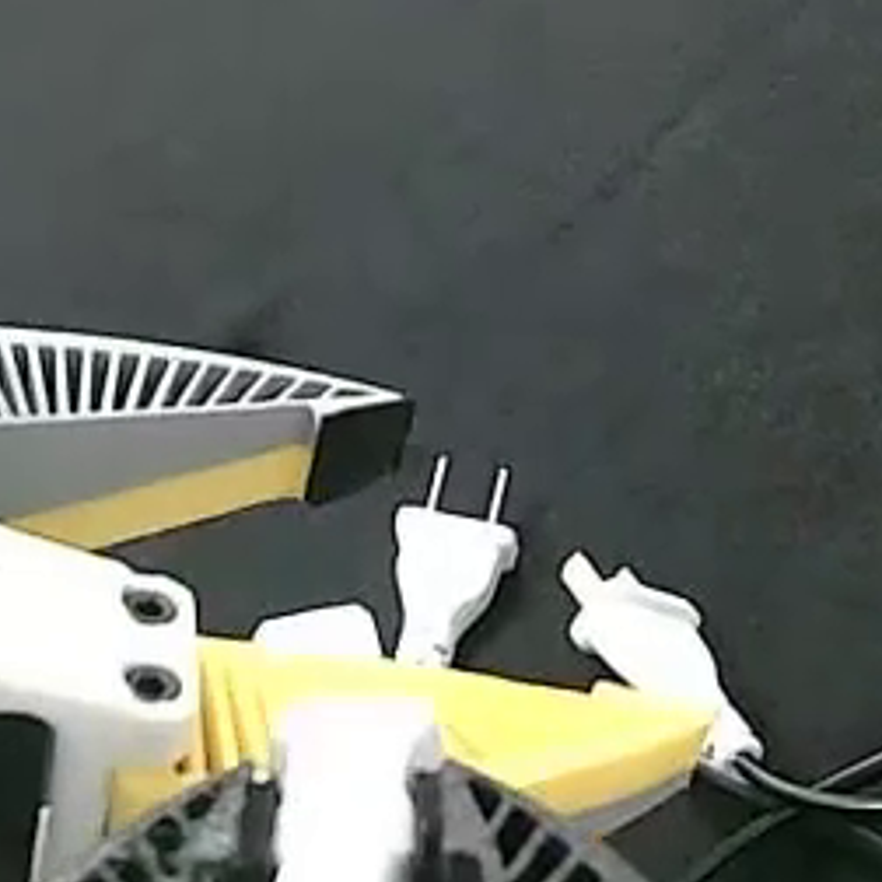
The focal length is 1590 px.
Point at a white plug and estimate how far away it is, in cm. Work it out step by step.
Position in the image: (453, 558)
Edges: (397, 561), (516, 561)
Size in the image = 516 - 397 = 119 px
True size ≈ 2.3 cm
Depth = focal length × true size / size in the image = 1590 × 2.3 / 119 = 30.7 cm
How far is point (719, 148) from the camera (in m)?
0.349
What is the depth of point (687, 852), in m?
0.254
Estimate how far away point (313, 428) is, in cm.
21.7
